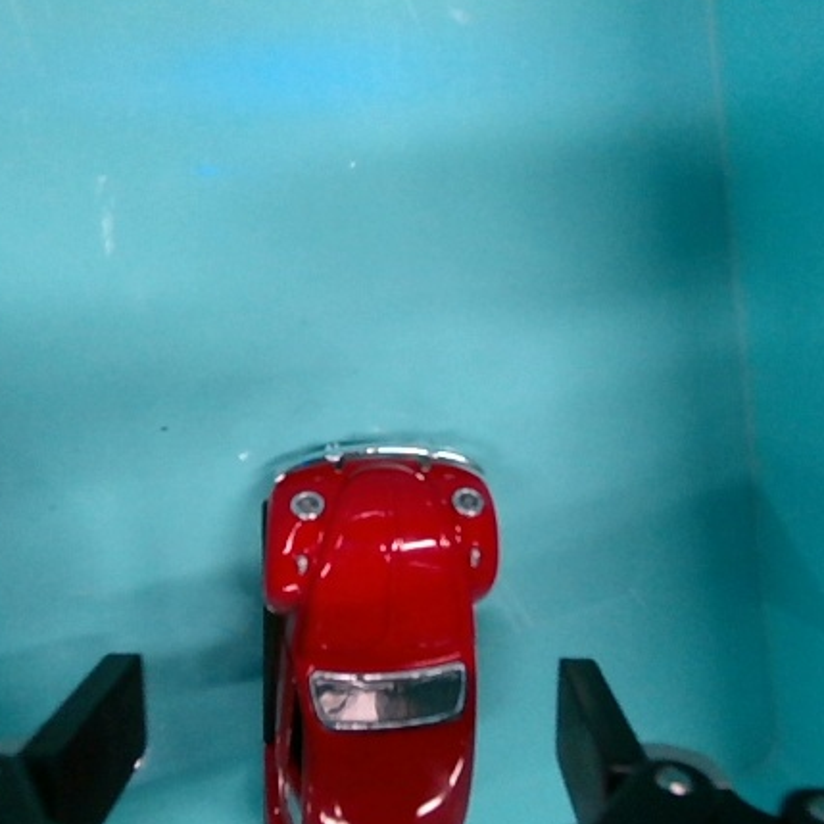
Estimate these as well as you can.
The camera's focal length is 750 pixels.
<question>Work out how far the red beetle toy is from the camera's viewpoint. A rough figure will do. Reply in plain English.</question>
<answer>Roughly 6 in from the viewpoint.</answer>
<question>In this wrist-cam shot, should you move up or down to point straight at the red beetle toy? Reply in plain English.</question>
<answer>Go up.</answer>
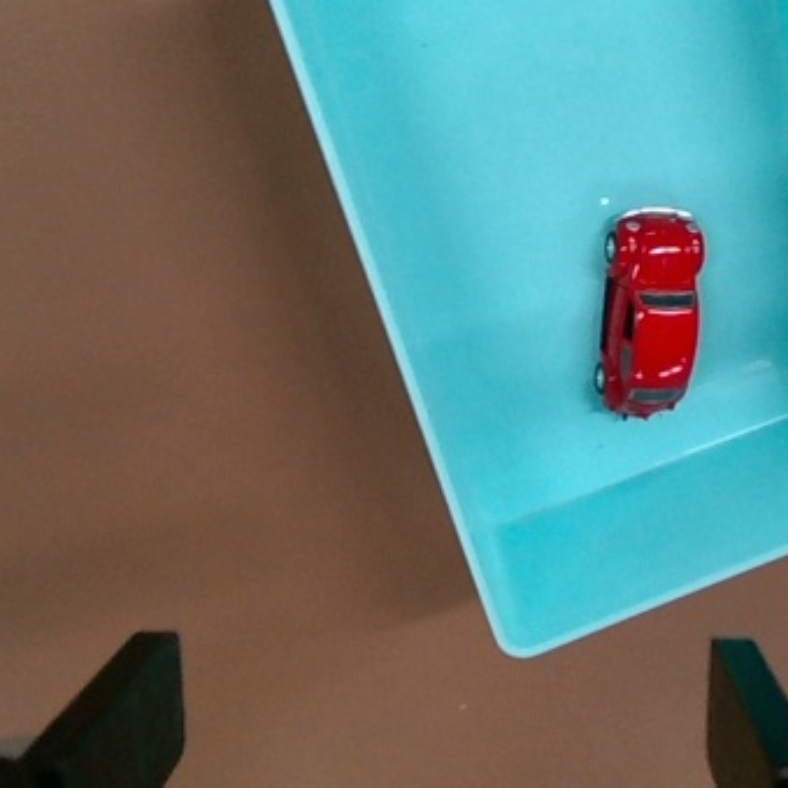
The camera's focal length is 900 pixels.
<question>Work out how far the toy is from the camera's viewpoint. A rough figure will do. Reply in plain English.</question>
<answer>Roughly 17 in from the viewpoint.</answer>
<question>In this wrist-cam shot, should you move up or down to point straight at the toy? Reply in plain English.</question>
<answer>Go up.</answer>
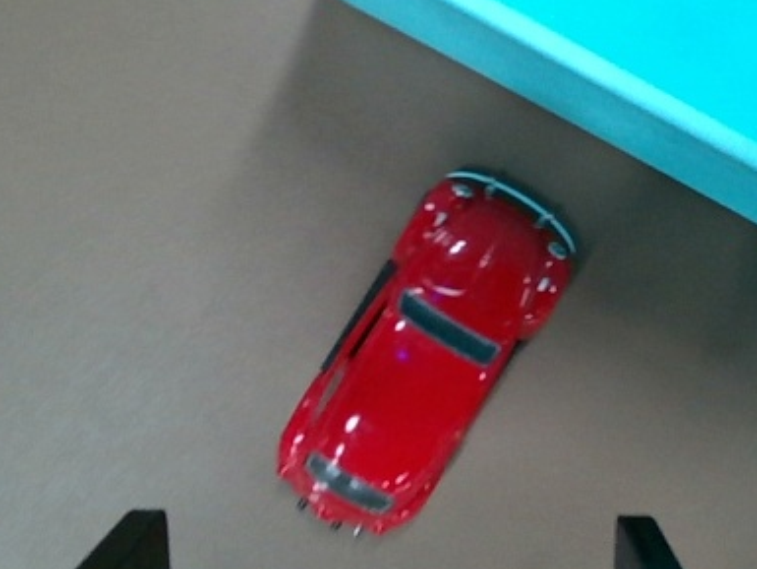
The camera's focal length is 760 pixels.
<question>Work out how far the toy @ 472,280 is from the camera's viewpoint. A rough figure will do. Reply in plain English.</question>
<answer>Roughly 8 in from the viewpoint.</answer>
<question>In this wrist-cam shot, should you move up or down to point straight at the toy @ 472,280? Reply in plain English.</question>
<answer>Go up.</answer>
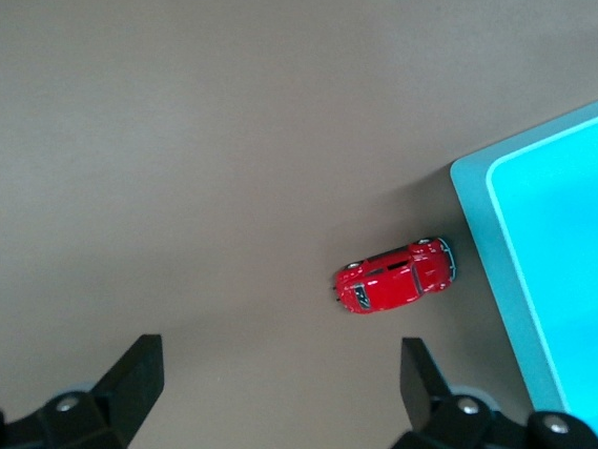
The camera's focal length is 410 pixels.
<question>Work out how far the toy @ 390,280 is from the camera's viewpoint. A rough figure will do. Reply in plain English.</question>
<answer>Roughly 14 in from the viewpoint.</answer>
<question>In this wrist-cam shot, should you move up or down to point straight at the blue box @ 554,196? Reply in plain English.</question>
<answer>Go up.</answer>
